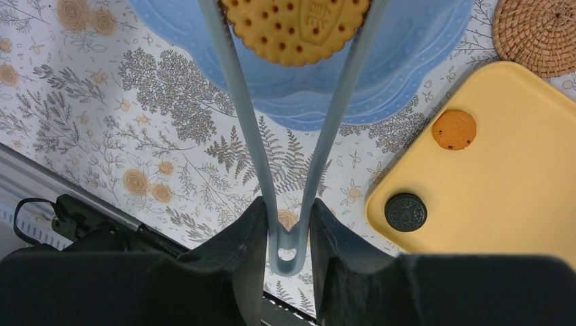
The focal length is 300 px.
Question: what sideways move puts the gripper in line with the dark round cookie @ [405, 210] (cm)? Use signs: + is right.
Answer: 13.0

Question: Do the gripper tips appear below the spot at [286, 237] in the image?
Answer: No

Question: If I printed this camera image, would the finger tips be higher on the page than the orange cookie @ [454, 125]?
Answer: No

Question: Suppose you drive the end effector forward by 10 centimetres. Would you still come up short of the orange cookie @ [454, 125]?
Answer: Yes

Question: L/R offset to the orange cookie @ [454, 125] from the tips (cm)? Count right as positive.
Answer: 17.0

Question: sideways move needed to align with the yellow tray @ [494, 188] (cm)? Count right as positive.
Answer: 22.4

